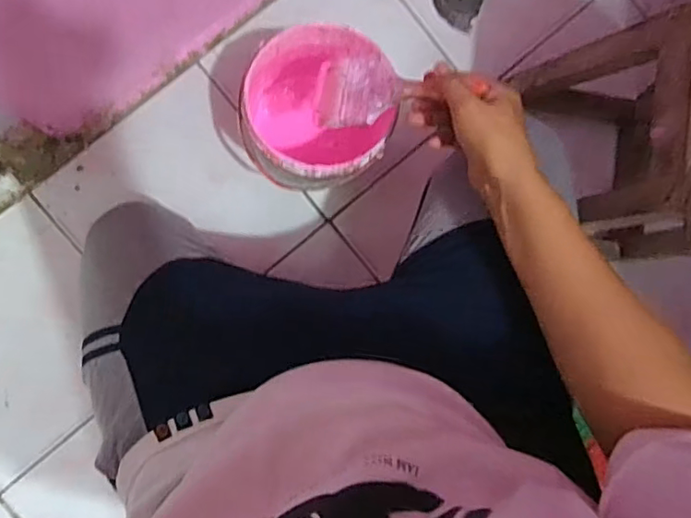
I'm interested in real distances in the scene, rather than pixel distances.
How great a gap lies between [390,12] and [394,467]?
72.4 cm

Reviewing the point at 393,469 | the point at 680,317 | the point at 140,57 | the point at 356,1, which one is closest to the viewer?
the point at 393,469

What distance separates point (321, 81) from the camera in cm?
63.0

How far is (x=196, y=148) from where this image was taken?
32.21 inches

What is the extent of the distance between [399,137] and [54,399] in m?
0.62

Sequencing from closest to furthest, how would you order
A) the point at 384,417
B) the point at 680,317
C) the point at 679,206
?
the point at 384,417
the point at 679,206
the point at 680,317

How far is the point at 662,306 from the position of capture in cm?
99.9

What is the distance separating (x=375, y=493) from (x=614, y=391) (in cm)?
20.3

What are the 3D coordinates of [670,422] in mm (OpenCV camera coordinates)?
(222, 112, 397)

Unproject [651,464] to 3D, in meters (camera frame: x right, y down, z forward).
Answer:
(0.187, 0.126, 0.353)

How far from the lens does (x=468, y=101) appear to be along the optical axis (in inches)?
19.13

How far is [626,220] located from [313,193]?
0.43 meters

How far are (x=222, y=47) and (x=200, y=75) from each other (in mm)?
52

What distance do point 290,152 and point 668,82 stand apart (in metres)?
0.51

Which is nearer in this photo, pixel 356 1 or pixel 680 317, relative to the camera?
pixel 356 1

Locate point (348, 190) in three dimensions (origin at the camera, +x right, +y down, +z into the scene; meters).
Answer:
(0.003, -0.101, 0.839)

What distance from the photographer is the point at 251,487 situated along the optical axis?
1.110 ft

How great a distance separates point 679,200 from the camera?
516 millimetres

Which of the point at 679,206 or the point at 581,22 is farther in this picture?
the point at 581,22

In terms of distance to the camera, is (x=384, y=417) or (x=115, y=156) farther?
(x=115, y=156)

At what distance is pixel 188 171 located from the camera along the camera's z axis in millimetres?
818

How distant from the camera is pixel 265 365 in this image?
57.5 centimetres

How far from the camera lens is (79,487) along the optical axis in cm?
79.3
